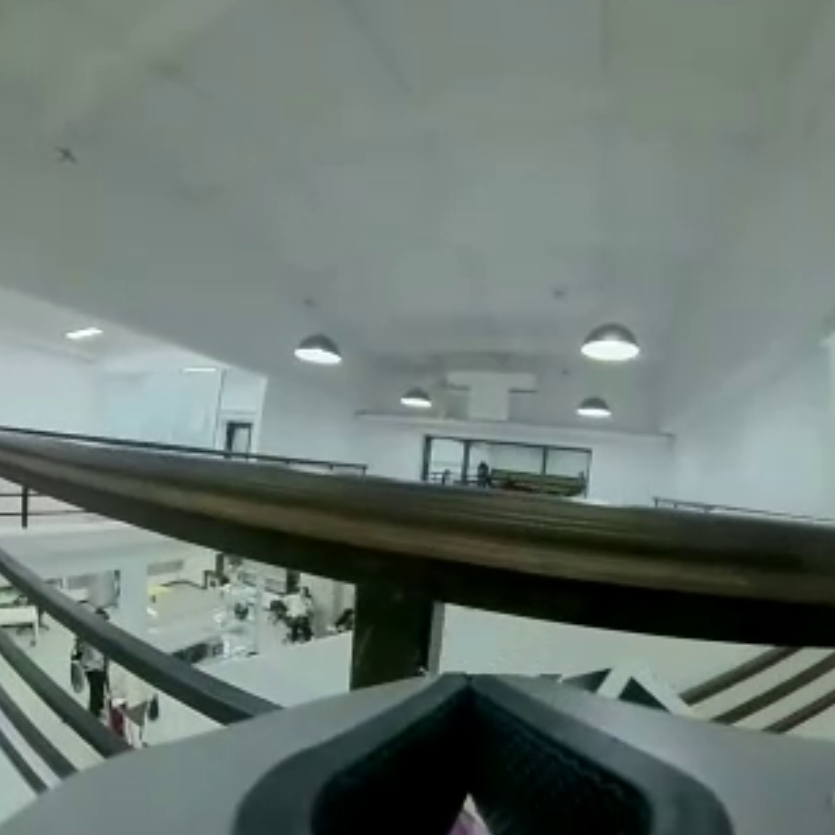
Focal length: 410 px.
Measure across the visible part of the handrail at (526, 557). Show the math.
True span ~ 7.5 cm
Edge pixels: (520, 614), (533, 495)
Span in the image = sqrt((533 - 520)**2 + (614 - 495)**2) = 120 px
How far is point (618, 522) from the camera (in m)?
0.232
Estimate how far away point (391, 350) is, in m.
7.408
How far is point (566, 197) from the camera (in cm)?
319.1
